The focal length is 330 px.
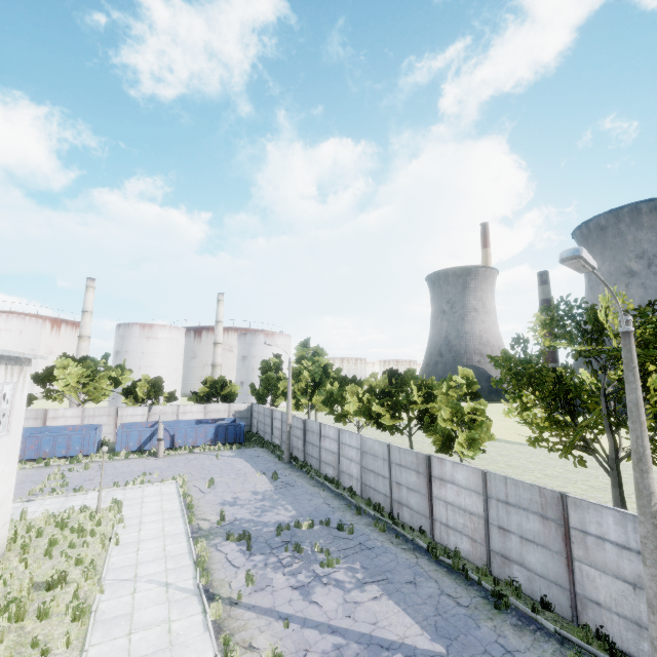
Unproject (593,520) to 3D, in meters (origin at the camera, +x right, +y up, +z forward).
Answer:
(7.82, -5.67, 9.68)

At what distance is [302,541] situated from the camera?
14750 mm

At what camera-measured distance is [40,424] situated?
33094 mm

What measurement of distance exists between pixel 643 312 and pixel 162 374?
70244 mm

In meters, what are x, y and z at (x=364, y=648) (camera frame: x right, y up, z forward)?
(1.00, -8.76, 9.00)

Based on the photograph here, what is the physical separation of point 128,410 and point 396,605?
35618 millimetres

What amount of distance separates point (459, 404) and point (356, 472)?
7685mm

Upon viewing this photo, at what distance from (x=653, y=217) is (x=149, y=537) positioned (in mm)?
96897

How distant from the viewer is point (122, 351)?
210 ft

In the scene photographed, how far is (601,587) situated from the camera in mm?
9430

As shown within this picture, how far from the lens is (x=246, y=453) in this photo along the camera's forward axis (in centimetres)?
3127

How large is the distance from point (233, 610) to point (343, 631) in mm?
3539

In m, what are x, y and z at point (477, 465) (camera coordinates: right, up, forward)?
(12.64, -11.60, 27.80)

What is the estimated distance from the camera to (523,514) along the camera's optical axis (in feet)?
37.8

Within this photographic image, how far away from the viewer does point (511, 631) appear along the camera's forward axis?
9.55 meters

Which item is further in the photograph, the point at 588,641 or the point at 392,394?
the point at 392,394

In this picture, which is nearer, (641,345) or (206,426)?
(641,345)

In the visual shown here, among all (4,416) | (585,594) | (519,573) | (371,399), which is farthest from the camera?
(371,399)

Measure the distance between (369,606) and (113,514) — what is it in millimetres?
14103

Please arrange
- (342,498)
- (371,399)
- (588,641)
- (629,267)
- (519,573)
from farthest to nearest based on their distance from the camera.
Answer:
(629,267) → (371,399) → (342,498) → (519,573) → (588,641)

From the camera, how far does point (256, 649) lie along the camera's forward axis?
8.89 meters

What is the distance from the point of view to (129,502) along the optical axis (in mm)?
19000
